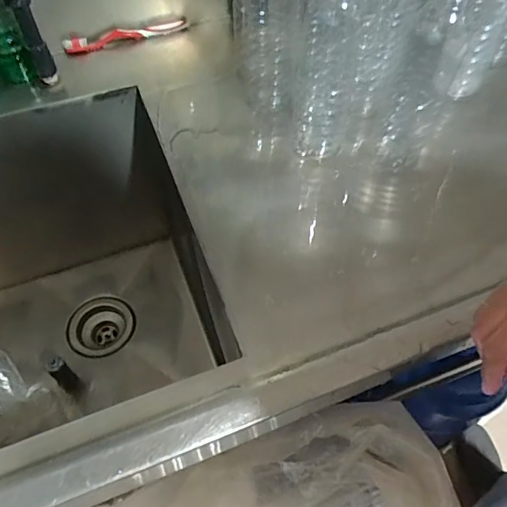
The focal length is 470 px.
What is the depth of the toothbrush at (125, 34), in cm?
69.3
